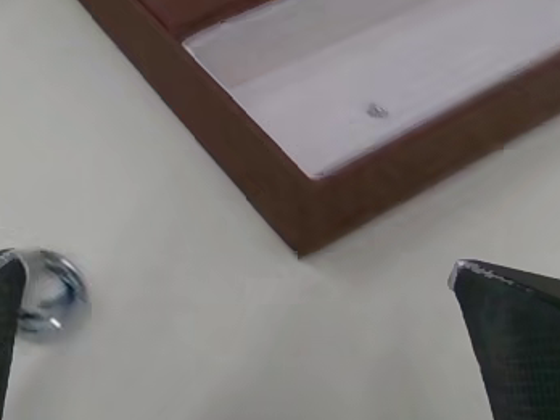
(1) Checking: how far is the surface at [459, 137] from the surface at [346, 411]? Spell it out.
Solution: seven centimetres
(2) Checking: how far is the surface at [316, 259] from the surface at [174, 240]? Spell it out.
Solution: four centimetres
(3) Checking: how far is the surface at [224, 23] from the surface at [111, 76]? Spell it out.
Solution: five centimetres
(4) Say the depth of the surface at [111, 76]. Spell it out.
Solution: twenty centimetres
(5) Let me know the depth of the surface at [316, 259]. Spell it out.
Solution: sixteen centimetres
(6) The surface at [224, 23] is how far from the camera? Spell it out.
Solution: seventeen centimetres
